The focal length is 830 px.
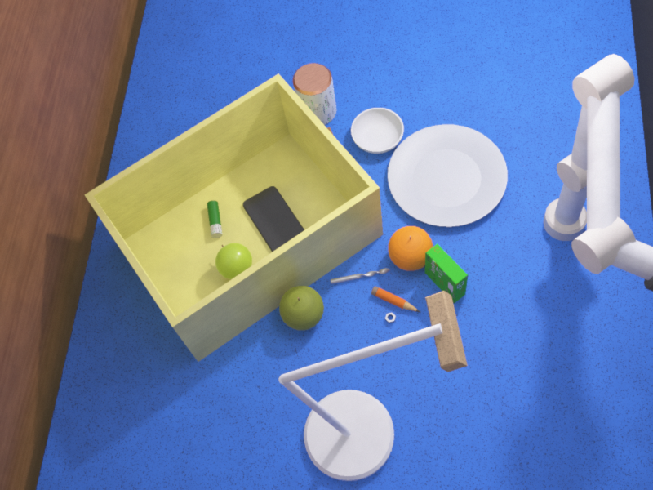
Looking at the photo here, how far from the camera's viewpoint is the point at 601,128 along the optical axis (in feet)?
3.632

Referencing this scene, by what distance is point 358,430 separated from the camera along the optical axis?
4.392 ft

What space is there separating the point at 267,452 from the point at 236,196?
0.488m

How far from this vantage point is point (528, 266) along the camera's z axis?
1456mm

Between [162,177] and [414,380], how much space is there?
568mm

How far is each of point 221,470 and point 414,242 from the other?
49.4 cm

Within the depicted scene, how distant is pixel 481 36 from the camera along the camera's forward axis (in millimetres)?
1689

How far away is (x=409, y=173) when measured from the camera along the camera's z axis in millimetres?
1555

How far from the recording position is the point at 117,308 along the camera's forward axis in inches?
58.94

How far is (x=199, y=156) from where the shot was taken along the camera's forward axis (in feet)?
4.933

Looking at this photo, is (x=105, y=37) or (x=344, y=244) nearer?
(x=344, y=244)

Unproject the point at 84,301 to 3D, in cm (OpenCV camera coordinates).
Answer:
(-44.0, 10.3, 150.9)

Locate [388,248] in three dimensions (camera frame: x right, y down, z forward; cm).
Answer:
(10.8, 0.6, 145.1)

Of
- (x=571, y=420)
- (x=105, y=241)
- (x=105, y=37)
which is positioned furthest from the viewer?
(x=105, y=37)

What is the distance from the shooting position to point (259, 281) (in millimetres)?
1348

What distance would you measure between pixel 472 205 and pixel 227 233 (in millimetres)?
453

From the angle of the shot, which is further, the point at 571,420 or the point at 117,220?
the point at 117,220
